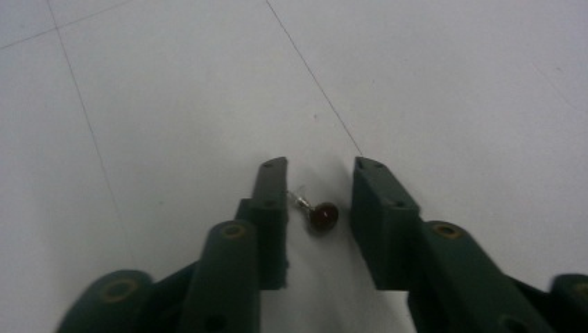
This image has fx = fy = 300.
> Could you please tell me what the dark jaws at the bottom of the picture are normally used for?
Gripping and holding objects
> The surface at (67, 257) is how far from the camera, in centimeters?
10.7 centimetres
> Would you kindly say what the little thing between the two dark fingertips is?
It is a small, round, dark reddish-brown item with a thin, shiny metallic piece attached.
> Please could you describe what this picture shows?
A dark two-fingered gripper is positioned around a tiny reddish-brown object on a white surface marked with thin dark lines.
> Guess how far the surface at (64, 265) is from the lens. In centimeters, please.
10.6 centimetres
